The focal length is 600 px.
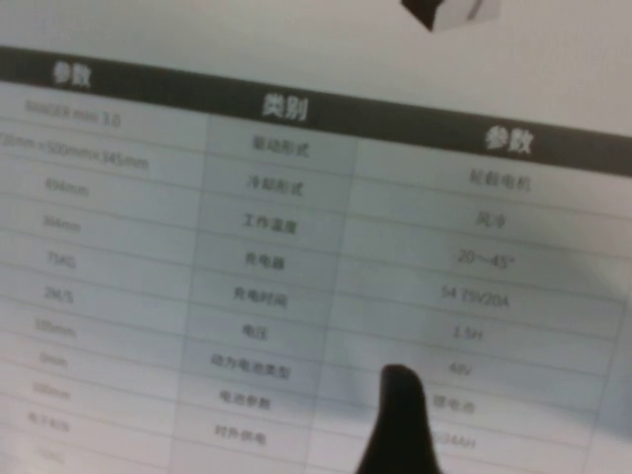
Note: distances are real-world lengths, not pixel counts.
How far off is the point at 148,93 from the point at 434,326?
8.2cm

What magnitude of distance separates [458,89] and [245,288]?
64mm

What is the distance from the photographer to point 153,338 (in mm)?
143

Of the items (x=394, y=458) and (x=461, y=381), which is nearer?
(x=394, y=458)

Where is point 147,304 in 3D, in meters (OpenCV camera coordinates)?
(-0.039, 0.013, 0.142)

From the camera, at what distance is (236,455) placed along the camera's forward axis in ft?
0.47

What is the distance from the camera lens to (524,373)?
5.12 inches

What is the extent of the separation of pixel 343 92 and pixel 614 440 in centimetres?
9.5

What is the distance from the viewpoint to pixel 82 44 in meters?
0.14

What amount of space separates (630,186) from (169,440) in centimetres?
11.8

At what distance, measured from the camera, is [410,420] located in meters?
0.09

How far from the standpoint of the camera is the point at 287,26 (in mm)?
130

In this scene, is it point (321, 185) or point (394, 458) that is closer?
point (394, 458)

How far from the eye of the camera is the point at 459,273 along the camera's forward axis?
0.13 metres

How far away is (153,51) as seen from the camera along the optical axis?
0.14 meters

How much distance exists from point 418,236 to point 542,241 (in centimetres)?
2.6

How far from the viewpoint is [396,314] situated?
0.13 m

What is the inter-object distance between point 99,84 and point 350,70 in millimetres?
57

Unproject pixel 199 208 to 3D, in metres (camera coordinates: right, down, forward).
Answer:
(-0.026, -0.010, 0.137)

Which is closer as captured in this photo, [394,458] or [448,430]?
[394,458]

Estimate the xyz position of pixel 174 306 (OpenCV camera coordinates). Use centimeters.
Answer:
(-3.3, 1.3, 14.1)
